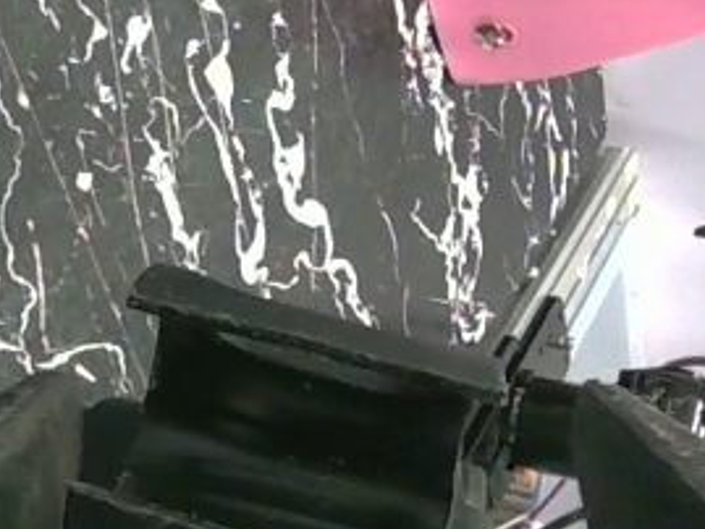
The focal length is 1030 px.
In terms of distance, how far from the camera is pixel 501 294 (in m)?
0.66

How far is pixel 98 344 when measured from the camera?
351 mm

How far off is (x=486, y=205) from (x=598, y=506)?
49.6 centimetres

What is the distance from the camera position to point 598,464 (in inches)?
5.34

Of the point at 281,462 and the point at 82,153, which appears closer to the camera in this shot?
the point at 281,462

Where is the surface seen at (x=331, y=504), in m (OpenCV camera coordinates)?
(-0.003, 0.038, 0.161)

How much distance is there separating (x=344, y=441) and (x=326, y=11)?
0.32m

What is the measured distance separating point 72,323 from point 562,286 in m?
0.48

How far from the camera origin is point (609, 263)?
0.85 metres

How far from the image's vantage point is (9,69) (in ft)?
1.01

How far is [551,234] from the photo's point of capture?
73.5cm

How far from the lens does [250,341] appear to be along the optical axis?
16.0cm

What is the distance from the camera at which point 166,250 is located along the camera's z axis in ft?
1.24

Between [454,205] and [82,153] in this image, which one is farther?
[454,205]

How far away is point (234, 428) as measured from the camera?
0.539ft

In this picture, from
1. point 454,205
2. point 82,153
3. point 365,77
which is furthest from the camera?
point 454,205

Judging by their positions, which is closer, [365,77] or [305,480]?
[305,480]

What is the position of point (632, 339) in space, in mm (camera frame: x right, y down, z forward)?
(257, 69, 944)

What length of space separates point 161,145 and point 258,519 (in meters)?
0.23

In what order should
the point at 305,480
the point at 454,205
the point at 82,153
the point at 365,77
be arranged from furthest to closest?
the point at 454,205 > the point at 365,77 > the point at 82,153 > the point at 305,480

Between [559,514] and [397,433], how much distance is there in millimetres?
684

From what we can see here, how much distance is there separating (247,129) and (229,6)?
0.160 ft

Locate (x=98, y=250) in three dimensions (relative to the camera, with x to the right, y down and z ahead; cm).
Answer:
(-8.6, -0.5, 34.7)
